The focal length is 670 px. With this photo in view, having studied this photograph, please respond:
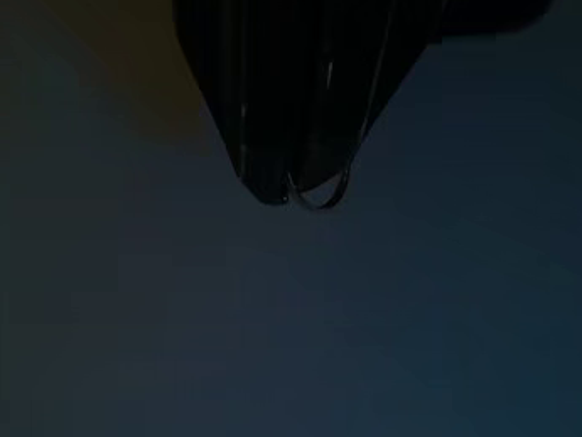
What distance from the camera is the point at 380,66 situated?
73 mm

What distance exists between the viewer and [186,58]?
0.081 metres

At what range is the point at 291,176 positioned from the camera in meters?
0.087

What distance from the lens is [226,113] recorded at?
0.256 feet
